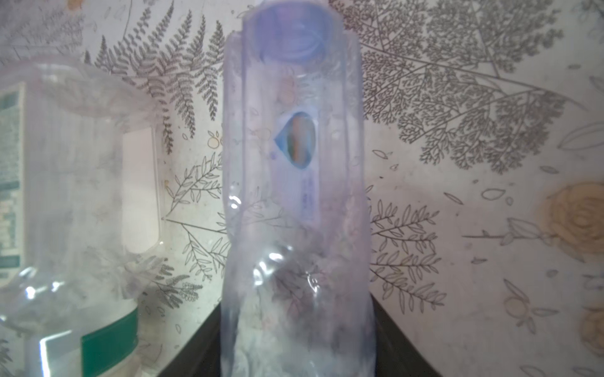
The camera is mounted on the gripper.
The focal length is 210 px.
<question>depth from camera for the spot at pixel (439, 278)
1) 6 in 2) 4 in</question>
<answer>2)</answer>
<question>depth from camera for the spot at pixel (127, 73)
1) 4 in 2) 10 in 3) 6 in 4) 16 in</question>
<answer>3)</answer>
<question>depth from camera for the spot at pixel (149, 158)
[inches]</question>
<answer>6 in</answer>
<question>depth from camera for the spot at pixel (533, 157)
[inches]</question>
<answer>4 in</answer>
